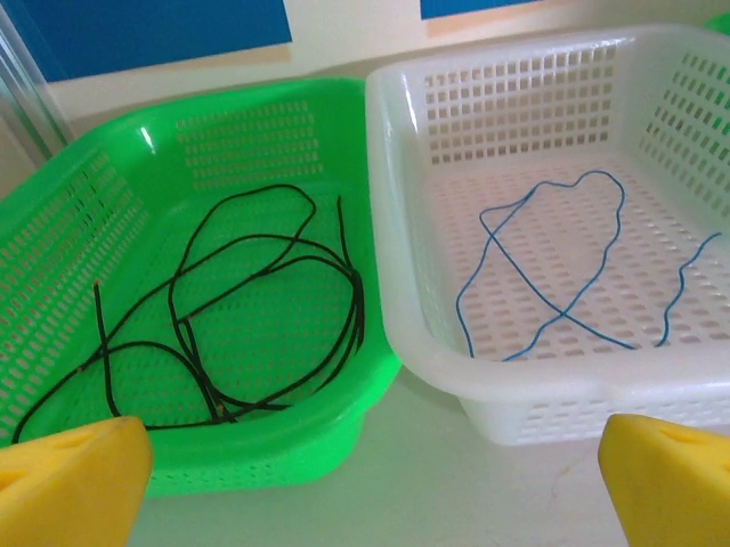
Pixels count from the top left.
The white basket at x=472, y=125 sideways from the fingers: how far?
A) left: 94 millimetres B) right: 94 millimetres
B
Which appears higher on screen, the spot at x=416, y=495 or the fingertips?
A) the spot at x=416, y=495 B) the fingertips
B
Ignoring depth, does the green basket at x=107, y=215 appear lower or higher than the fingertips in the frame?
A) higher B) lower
A
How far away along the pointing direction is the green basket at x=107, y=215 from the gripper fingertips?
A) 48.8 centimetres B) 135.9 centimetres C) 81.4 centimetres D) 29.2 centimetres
D
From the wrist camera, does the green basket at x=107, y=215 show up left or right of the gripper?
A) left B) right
A
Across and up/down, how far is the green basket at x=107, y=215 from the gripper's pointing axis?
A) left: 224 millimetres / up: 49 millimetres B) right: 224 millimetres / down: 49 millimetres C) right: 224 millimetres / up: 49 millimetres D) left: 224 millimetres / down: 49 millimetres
D
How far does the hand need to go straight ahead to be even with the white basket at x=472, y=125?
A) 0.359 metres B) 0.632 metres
A
